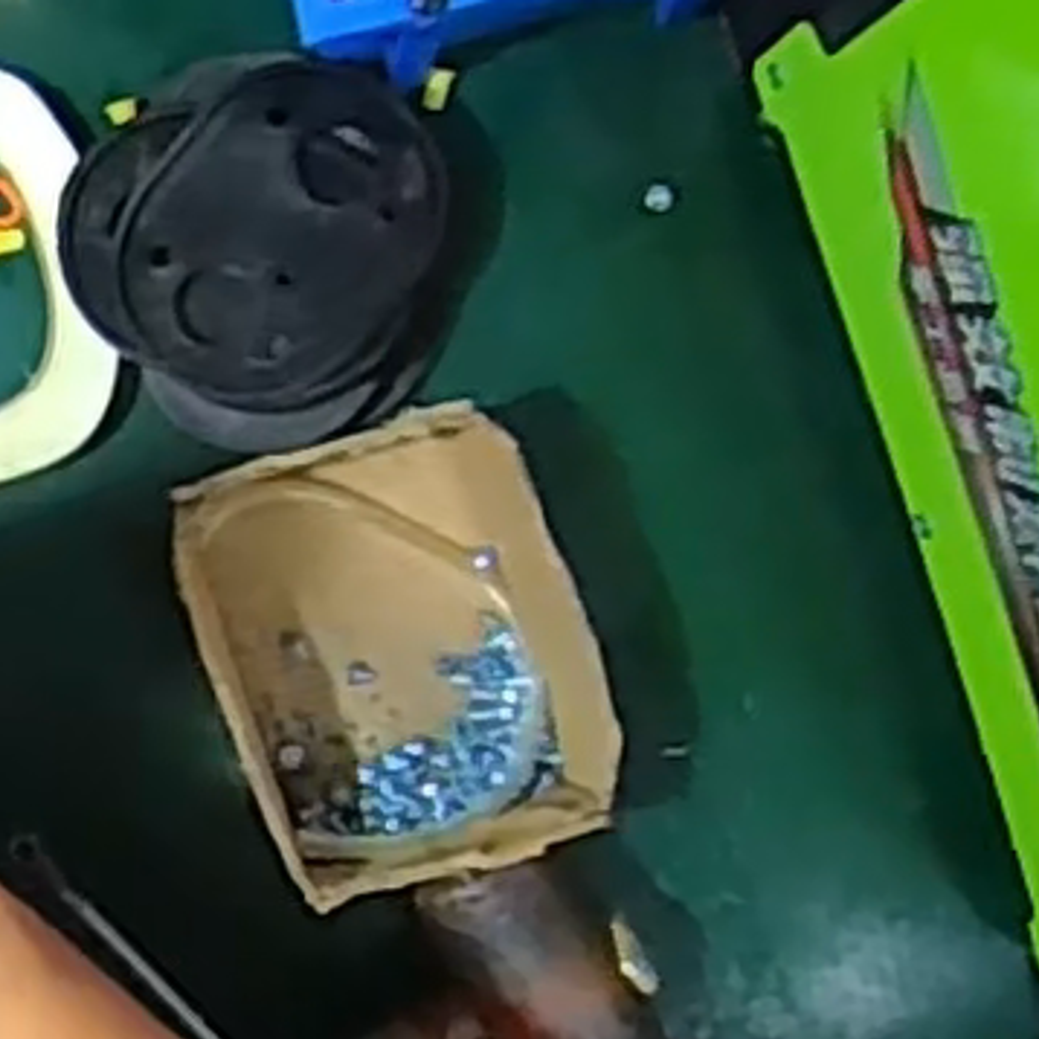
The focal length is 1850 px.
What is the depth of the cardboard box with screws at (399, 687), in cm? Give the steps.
Edge pixels: (327, 442), (473, 872)
True size ≈ 13.9 cm
Size in pixels = √((473 - 327)² + (872 - 442)²) = 454 px
Depth = focal length × true size / size in pixels = 1850 × 13.9 / 454 = 56.6 cm
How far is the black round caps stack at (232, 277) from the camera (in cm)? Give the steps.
Edge pixels: (259, 51), (259, 453)
True size ≈ 12.3 cm
Size in pixels = 453 - 51 = 402 px
Depth = focal length × true size / size in pixels = 1850 × 12.3 / 402 = 56.6 cm
